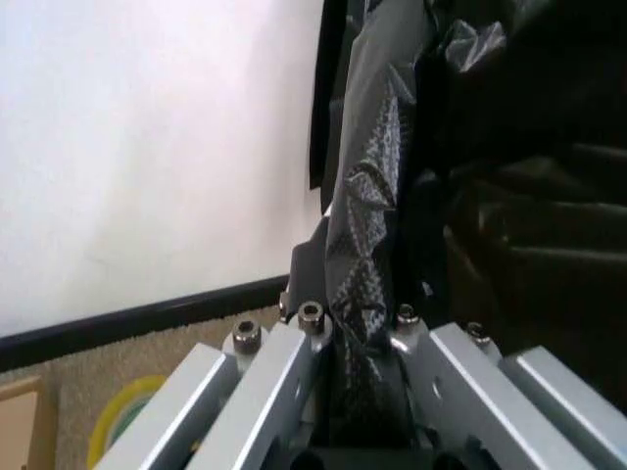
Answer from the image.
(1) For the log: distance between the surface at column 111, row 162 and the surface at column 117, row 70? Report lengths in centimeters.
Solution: 7.6 cm
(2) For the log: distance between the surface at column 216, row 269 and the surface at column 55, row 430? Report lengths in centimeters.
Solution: 24.4 cm
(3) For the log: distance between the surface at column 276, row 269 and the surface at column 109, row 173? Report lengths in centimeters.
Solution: 26.0 cm
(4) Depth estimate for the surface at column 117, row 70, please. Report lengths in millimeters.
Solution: 283 mm
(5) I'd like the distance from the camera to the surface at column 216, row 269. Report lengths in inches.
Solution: 18.5 in
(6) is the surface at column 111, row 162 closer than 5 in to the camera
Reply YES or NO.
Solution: NO
